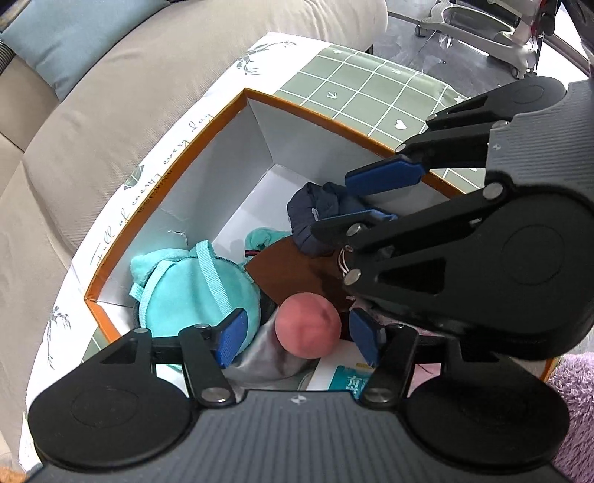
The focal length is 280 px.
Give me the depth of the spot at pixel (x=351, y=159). The camera is 19.5 cm from the spot at pixel (x=351, y=159).
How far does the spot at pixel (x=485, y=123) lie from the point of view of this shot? The camera is 8.6 cm from the spot at pixel (x=485, y=123).
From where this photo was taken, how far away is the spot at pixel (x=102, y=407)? Around 4.5 cm.
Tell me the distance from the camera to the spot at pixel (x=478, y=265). Roughly 5.7 cm.
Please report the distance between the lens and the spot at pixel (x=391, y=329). That's 10.1 cm.
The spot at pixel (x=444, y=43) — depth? 83.4 cm or so.
